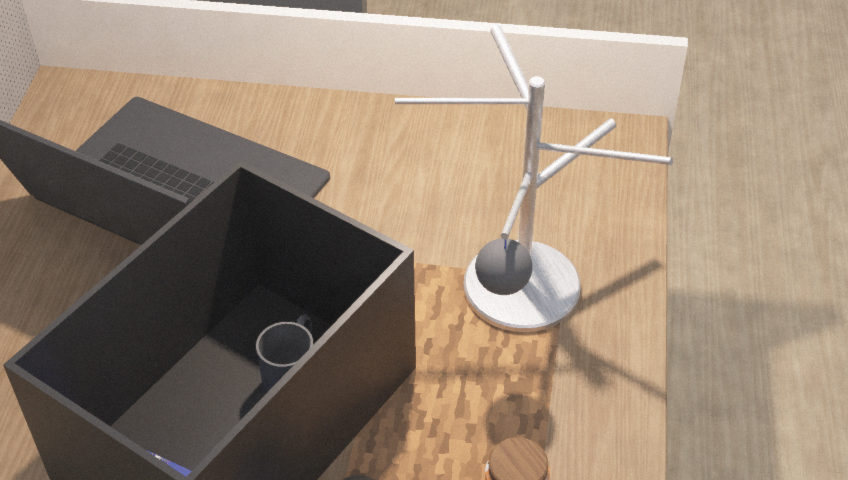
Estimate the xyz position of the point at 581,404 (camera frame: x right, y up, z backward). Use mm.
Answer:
(194, -203, -1564)

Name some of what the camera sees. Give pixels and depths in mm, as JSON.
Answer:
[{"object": "laptop", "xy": [147, 155], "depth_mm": 1859}]

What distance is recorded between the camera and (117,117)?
1.917 meters

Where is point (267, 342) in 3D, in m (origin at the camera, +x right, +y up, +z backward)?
(-0.191, -0.125, -1.552)

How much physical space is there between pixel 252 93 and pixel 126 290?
0.597 meters

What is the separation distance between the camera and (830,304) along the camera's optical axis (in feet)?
8.630

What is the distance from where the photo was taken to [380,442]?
1528 mm

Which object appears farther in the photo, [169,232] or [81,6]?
[81,6]

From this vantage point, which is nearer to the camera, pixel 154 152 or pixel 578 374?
pixel 578 374

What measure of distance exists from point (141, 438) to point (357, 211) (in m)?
0.456

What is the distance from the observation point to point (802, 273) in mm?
2689

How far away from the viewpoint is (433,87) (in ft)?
6.387

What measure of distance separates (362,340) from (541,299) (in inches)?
12.69

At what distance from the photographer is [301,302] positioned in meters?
1.659

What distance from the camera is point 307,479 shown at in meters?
1.469

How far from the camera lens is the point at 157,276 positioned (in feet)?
4.891

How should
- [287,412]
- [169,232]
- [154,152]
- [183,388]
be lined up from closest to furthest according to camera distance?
[287,412] → [169,232] → [183,388] → [154,152]

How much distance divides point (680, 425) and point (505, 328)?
0.909 meters
